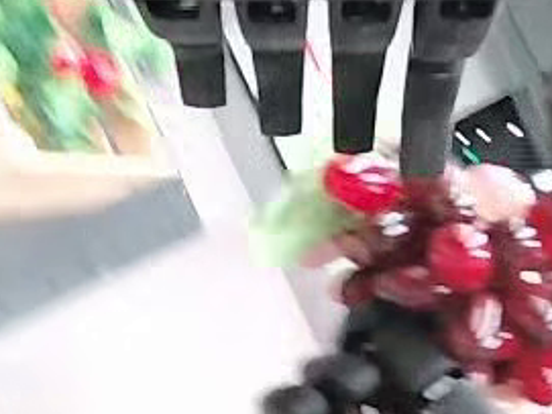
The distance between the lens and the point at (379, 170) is 24 centimetres.
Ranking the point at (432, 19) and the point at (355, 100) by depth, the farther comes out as the point at (355, 100).
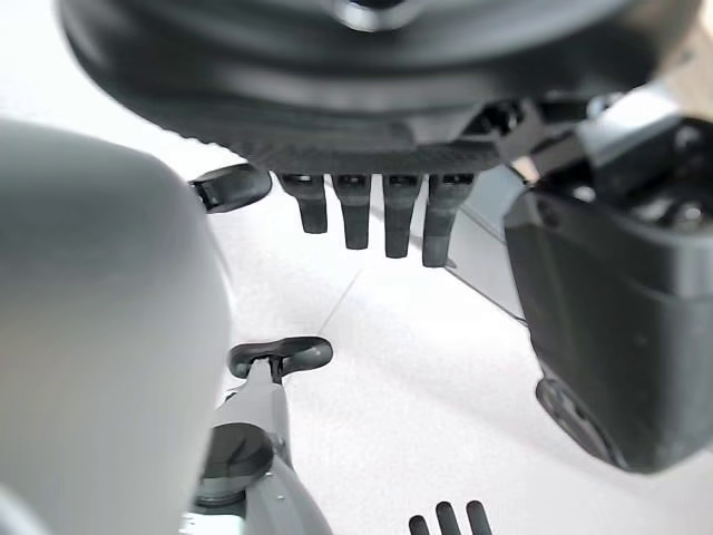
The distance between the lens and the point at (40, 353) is 13 centimetres.
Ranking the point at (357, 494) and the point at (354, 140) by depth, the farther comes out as the point at (357, 494).
